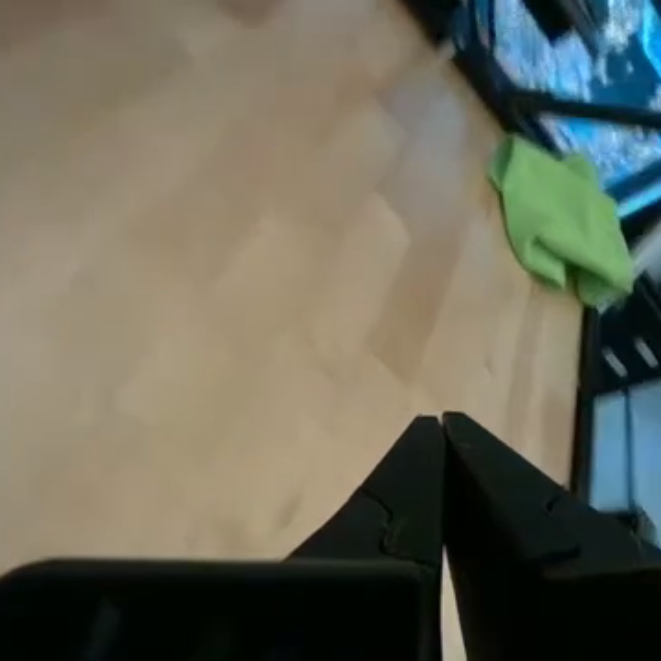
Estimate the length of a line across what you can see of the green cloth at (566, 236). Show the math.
True span: about 19.1 cm
Edges: (538, 147), (587, 303)
Span in the image = sqrt((587 - 538)^2 + (303 - 147)^2) = 164 px
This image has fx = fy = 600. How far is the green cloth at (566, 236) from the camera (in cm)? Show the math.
Depth = focal length * true span / span in the image = 600 * 19.1 / 164 = 69.9 cm
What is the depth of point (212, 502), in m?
0.276
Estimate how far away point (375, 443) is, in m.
0.367
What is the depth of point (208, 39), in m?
0.393
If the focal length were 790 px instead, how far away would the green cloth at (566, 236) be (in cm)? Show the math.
Depth = focal length * true span / span in the image = 790 * 19.1 / 164 = 92.0 cm
